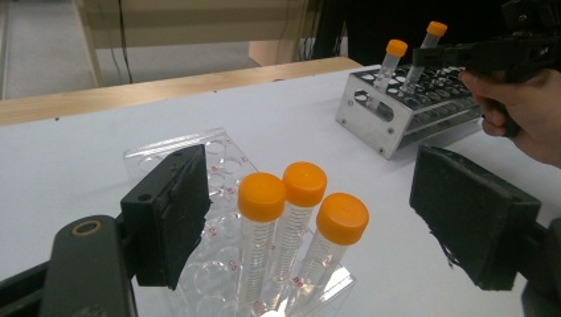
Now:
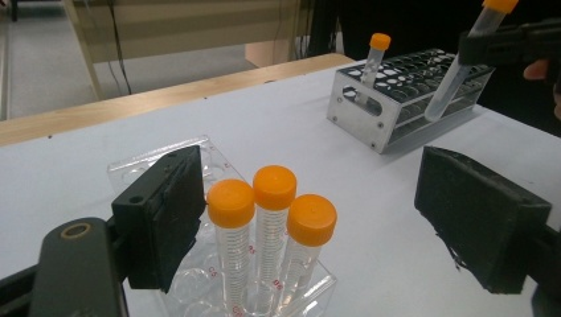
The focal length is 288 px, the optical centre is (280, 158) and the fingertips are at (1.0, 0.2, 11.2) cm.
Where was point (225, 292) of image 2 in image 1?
[239, 287]
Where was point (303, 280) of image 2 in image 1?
[324, 279]
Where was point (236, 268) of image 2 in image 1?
[256, 263]
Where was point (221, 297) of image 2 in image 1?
[235, 292]
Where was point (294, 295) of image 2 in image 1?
[312, 293]
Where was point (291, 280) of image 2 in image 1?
[312, 278]
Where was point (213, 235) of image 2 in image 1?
[235, 229]
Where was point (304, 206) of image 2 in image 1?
[337, 204]
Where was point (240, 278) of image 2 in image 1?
[259, 273]
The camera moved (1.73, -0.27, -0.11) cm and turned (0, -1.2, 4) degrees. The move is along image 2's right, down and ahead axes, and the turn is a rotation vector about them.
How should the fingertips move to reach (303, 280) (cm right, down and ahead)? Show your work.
Same point in image 1: (324, 279)
Lens distortion: small
Without the rotation = (324, 279) rotated by (0, 1.2, -4) degrees = (339, 276)
Parallax in x = 339 - 303 = 36 px
Pixels from centre = 339 - 280 = 59 px
Depth = (focal length * move right - pixels from centre * move ahead) / parallax = (288 * 1.73 - 59 * (-0.11)) / 36 = (498.24 - (-6.49)) / 36 = 504.73 / 36 = 14.0 cm
Right of the camera = (x - centre x) * depth / focal length = (303 - 280) * 14.0 / 288 = 1.1 cm
Down from the camera = (y - centre y) * depth / focal length = (280 - 158) * 14.0 / 288 = 5.9 cm
From the fingertips = (right, down, depth) - fingertips = (1.1, 5.9, 14.0) - (1.0, 0.2, 11.2) = (0.1, 5.7, 2.8) cm
Would the fingertips close on that exact spot? no
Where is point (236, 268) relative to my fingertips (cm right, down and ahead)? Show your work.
Same point in image 1: (256, 263)
Lens distortion: small
Without the rotation = (256, 263) rotated by (0, 1.2, -4) degrees = (269, 264)
Parallax in x = 269 - 236 = 33 px
Pixels from centre = 269 - 280 = -11 px
Depth = (focal length * move right - pixels from centre * move ahead) / parallax = (288 * 1.73 - (-11) * (-0.11)) / 33 = (498.24 - 1.21) / 33 = 497.03 / 33 = 15.1 cm
Right of the camera = (x - centre x) * depth / focal length = (236 - 280) * 15.1 / 288 = -2.3 cm
Down from the camera = (y - centre y) * depth / focal length = (268 - 158) * 15.1 / 288 = 5.8 cm
From the fingertips = (right, down, depth) - fingertips = (-2.3, 5.8, 15.1) - (1.0, 0.2, 11.2) = (-3.3, 5.6, 3.9) cm
Would the fingertips close on that exact spot? no
